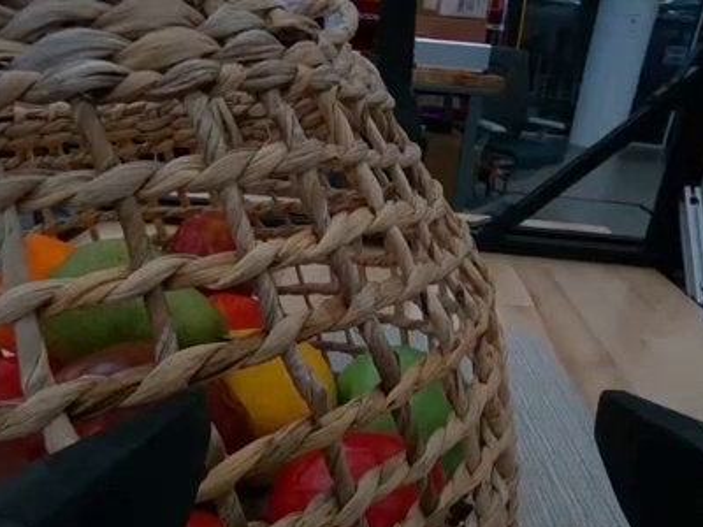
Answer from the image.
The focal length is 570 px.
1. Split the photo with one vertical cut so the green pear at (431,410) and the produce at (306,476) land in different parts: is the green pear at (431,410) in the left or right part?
Right.
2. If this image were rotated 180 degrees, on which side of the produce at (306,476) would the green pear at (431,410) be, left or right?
Left.
